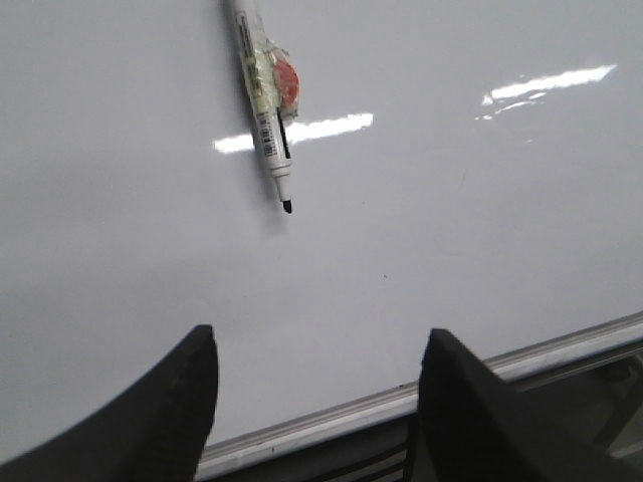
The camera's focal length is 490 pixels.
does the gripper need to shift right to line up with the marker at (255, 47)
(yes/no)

no

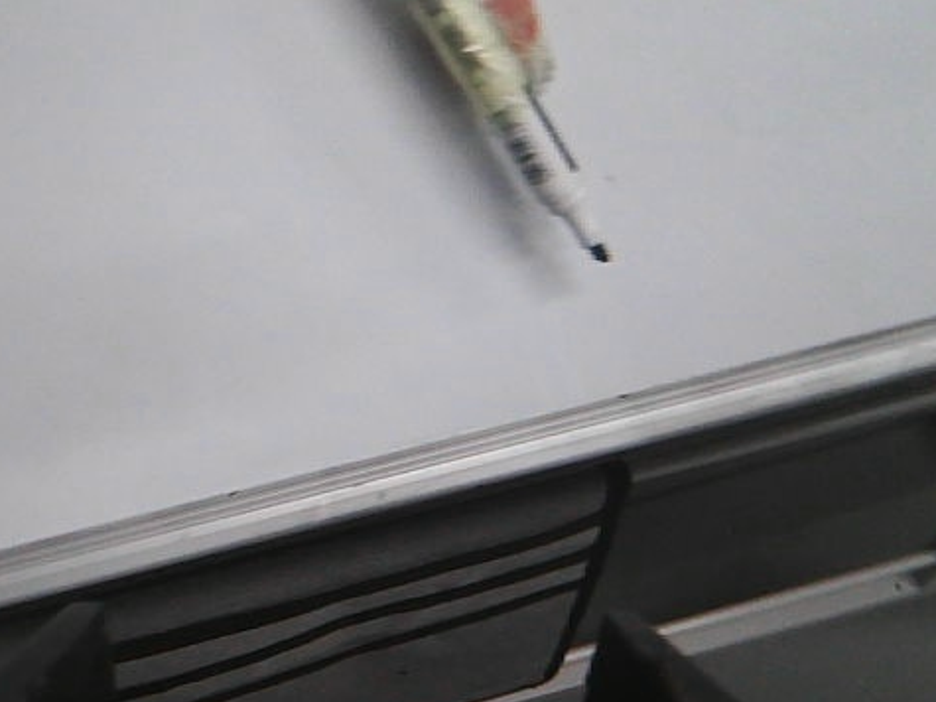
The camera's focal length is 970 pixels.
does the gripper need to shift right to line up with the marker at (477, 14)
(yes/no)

yes

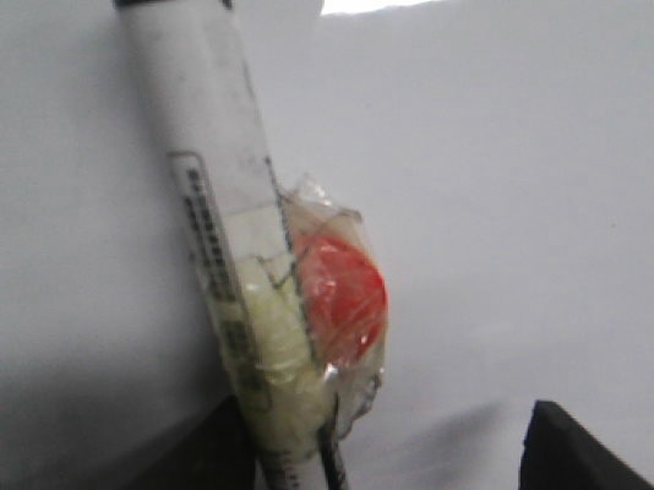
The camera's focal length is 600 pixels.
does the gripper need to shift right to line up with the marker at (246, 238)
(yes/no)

no

